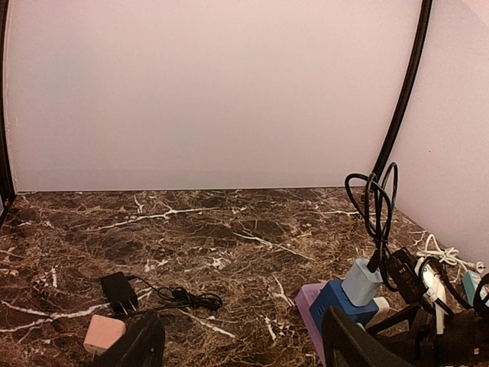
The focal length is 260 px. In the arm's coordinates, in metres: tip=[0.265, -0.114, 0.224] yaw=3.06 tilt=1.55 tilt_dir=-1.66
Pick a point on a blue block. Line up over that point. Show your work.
Blue block: pixel (331, 296)
Where the gripper would land: below the image
Gap right in the image ≈ 0.144 m
Gap up in the image ≈ 0.142 m
Image right, in the arm's axes = (cos(yaw), sin(yaw)) = (cos(3.06), sin(3.06)) = (-0.997, 0.082)
Image up, in the arm's axes = (-sin(yaw), cos(yaw)) = (-0.082, -0.997)
Move = gap right * image right + gap up * image up = 0.144 * (-0.997, 0.082) + 0.142 * (-0.082, -0.997) = (-0.155, -0.130) m
Target = tip + move = (0.265, -0.114) + (-0.155, -0.130) = (0.110, -0.244) m
Length of the move = sqrt((-0.155)^2 + (-0.130)^2) = 0.202 m
Lined up to begin with (within 0.02 m)? 0.202 >= 0.02, so no
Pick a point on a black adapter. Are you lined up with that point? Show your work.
Black adapter: pixel (121, 296)
Where the gripper would land: below the image
Gap right in the image ≈ -0.113 m
Gap up in the image ≈ 0.141 m
Image right, in the arm's axes = (cos(yaw), sin(yaw)) = (cos(3.06), sin(3.06)) = (-0.997, 0.082)
Image up, in the arm's axes = (-sin(yaw), cos(yaw)) = (-0.082, -0.997)
Move = gap right * image right + gap up * image up = -0.113 * (-0.997, 0.082) + 0.141 * (-0.082, -0.997) = (0.101, -0.150) m
Target = tip + move = (0.265, -0.114) + (0.101, -0.150) = (0.366, -0.264) m
Length of the move = sqrt(0.101^2 + (-0.150)^2) = 0.181 m
Lined up (within 0.02 m)? 0.181 >= 0.02, so no
